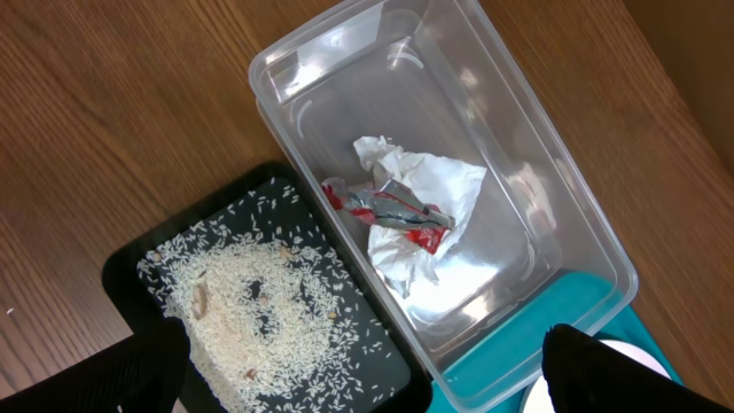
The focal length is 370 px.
the black tray seen at (139, 308) lateral side ... left
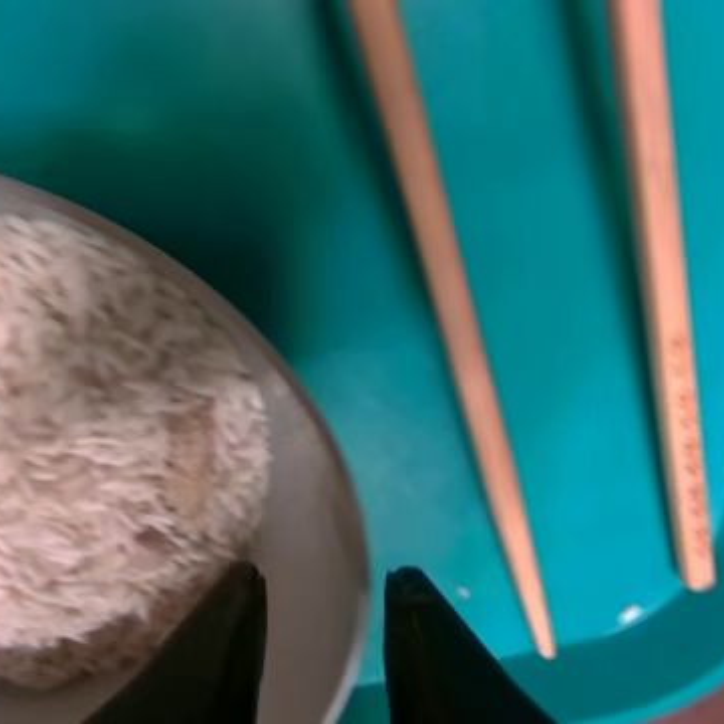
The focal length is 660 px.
the teal tray seen at (171, 109) lateral side ... left
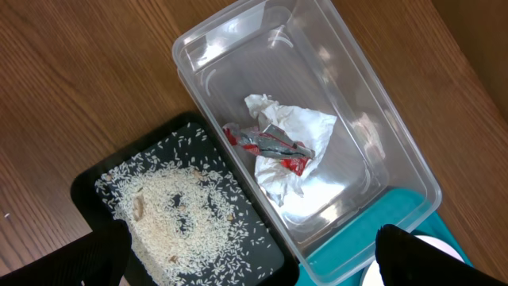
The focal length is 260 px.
the black tray seen at (89, 201) lateral side ... left
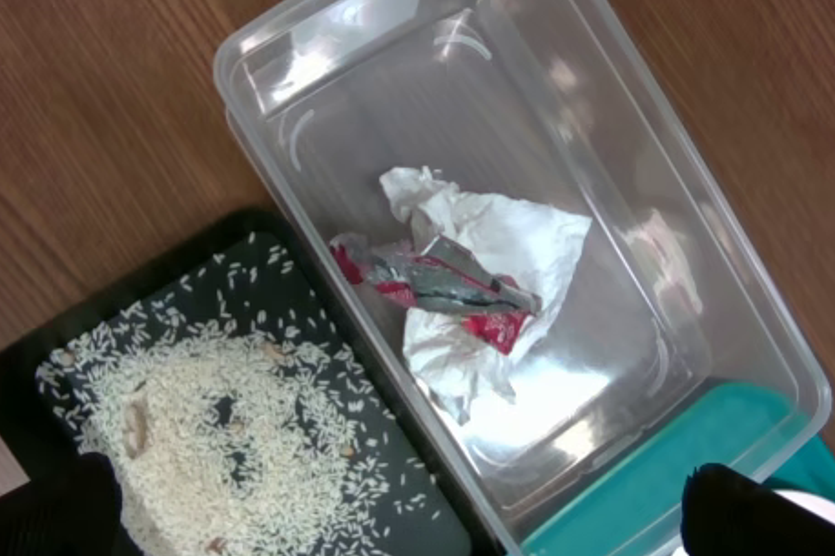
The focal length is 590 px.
the black tray seen at (197, 267) lateral side ... left
